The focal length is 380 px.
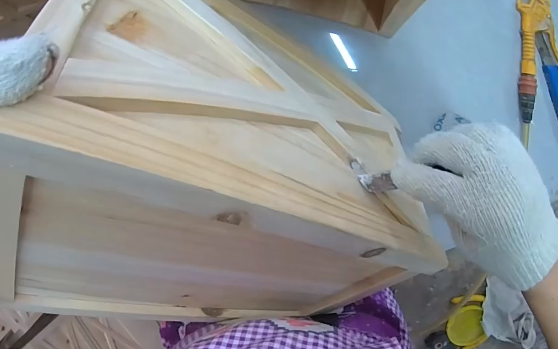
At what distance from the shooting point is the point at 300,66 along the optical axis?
13.58 inches

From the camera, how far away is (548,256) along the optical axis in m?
0.22

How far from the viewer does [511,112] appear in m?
0.44

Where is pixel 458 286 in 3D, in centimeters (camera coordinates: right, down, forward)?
(28.7, 16.6, 52.5)

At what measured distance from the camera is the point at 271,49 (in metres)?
0.32

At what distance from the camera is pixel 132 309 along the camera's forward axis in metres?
0.31

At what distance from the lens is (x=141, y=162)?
0.482 ft

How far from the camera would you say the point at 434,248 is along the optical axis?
32.5 cm

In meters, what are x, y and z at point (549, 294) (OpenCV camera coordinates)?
(0.211, 0.081, 0.222)

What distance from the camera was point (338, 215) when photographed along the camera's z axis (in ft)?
0.76

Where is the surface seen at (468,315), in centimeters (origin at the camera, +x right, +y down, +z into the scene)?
(32.5, 22.5, 54.1)

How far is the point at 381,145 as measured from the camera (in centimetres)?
37.0
